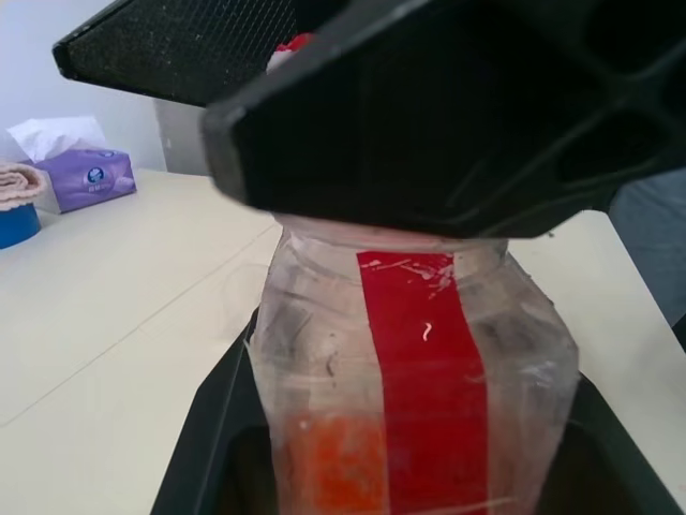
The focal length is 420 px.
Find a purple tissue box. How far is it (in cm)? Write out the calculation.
Location: (87, 177)
Opposite edges: (75, 150), (88, 205)
Size in the image = sqrt((88 - 75)**2 + (205 - 150)**2) = 57 px
Actual size ~ 7.9 cm
Depth = focal length * actual size / size in the image = 420 * 7.9 / 57 = 58.2 cm
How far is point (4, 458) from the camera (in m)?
0.225
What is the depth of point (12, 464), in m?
0.222
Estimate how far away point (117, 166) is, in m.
0.616
